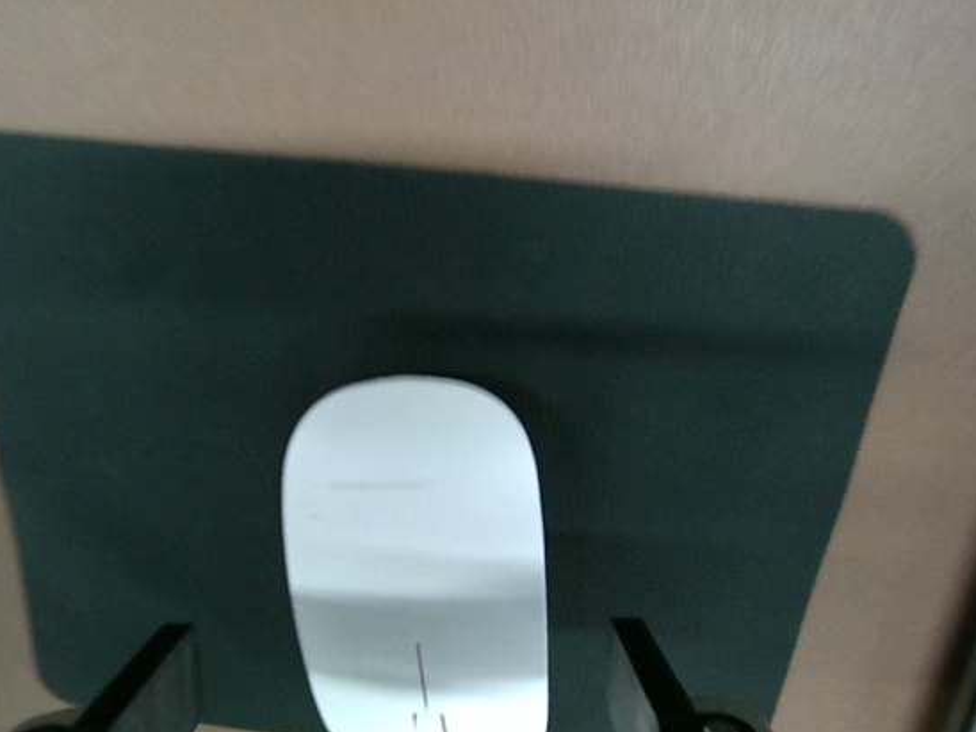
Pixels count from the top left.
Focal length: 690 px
Q: In this image, is the white oval mouse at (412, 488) less than 3 inches from the tips of the fingers?
A: Yes
